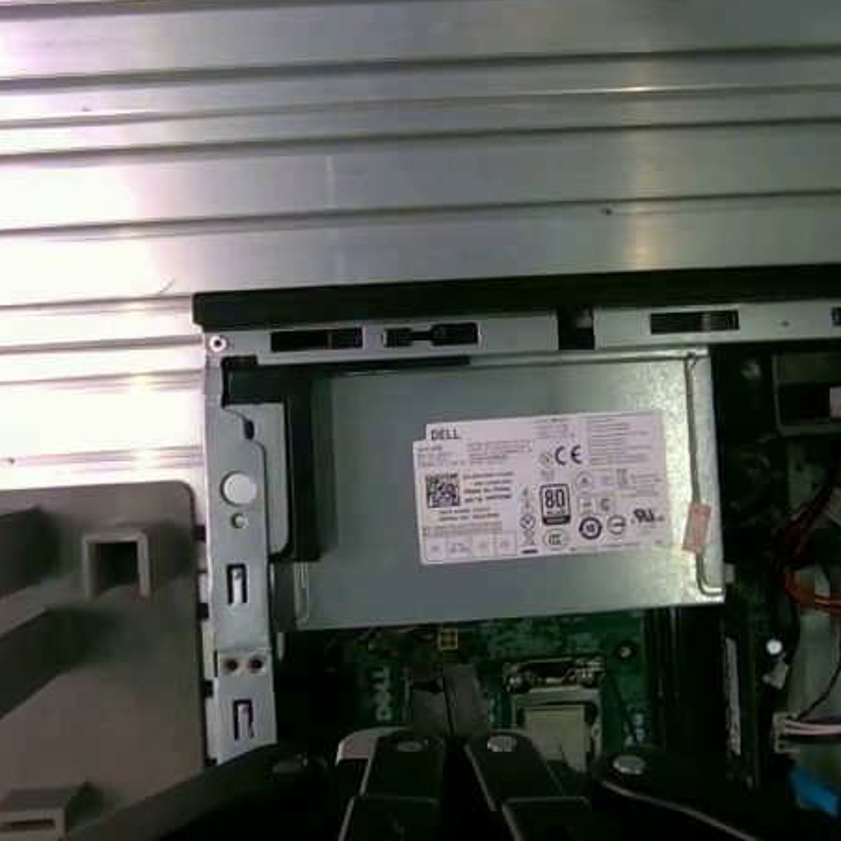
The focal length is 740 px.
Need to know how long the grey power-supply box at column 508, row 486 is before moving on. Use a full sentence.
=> The length of the grey power-supply box at column 508, row 486 is about 11.7 cm.
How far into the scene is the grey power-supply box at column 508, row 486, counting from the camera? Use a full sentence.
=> From where the picture was taken, the grey power-supply box at column 508, row 486 is about 22.3 cm away.
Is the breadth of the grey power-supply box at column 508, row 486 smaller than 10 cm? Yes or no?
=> Yes
